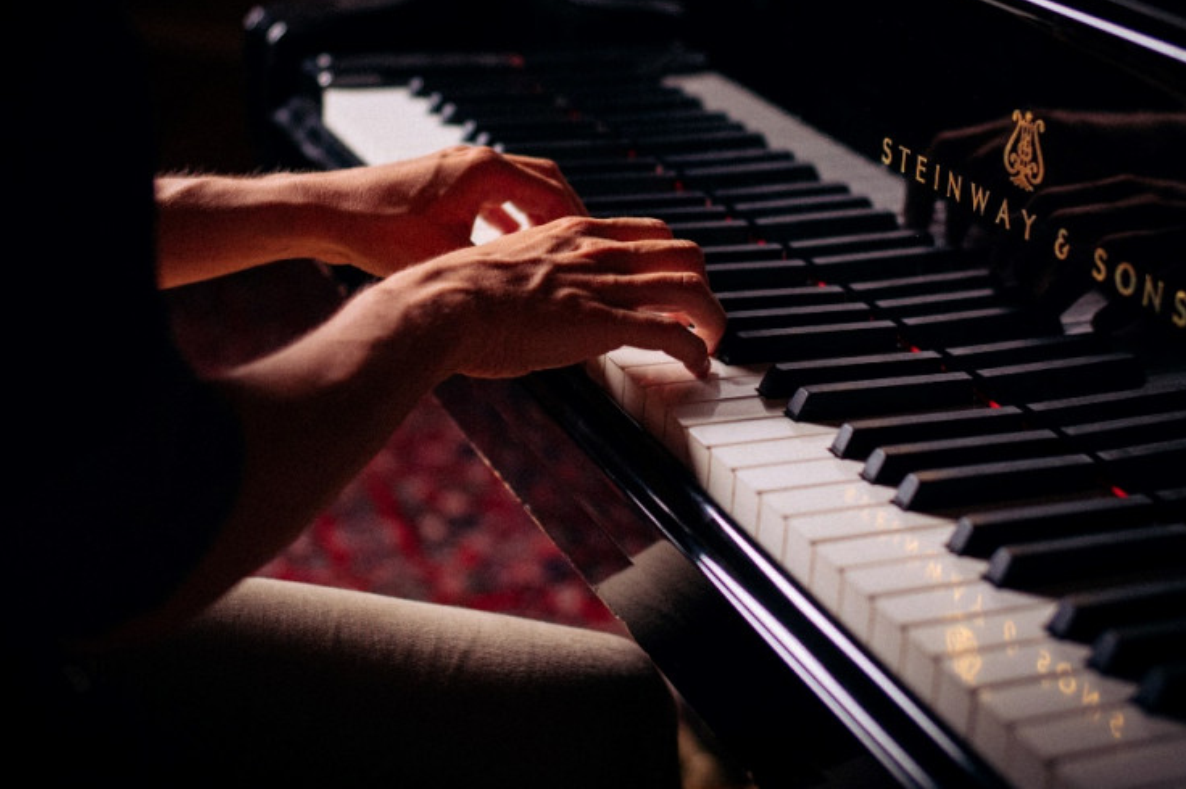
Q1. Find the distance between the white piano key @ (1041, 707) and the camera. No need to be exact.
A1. 23 inches

